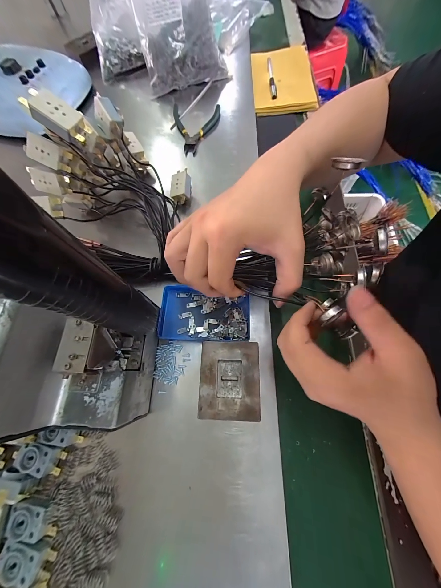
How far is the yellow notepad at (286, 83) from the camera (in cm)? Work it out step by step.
Endpoints: (280, 48), (287, 113)
Physical span ~ 14.4 cm
Span in the image = sqrt((287 - 280)**2 + (113 - 48)**2) = 65 px
Focal length ~ 210 px
Depth = focal length * physical span / span in the image = 210 * 14.4 / 65 = 46.5 cm
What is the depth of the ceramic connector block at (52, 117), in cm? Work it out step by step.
Endpoints: (19, 97), (86, 143)
Physical span ~ 8.2 cm
Span in the image = sqrt((86 - 19)**2 + (143 - 97)**2) = 81 px
Depth = focal length * physical span / span in the image = 210 * 8.2 / 81 = 21.3 cm
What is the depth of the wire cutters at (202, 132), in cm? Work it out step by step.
Endpoints: (219, 104), (185, 155)
Physical span ~ 11.3 cm
Span in the image = sqrt((219 - 185)**2 + (155 - 104)**2) = 61 px
Depth = focal length * physical span / span in the image = 210 * 11.3 / 61 = 38.9 cm
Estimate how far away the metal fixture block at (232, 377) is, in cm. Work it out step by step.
Endpoints: (228, 342), (228, 420)
Physical span ~ 8.9 cm
Span in the image = 420 - 342 = 78 px
Depth = focal length * physical span / span in the image = 210 * 8.9 / 78 = 24.0 cm
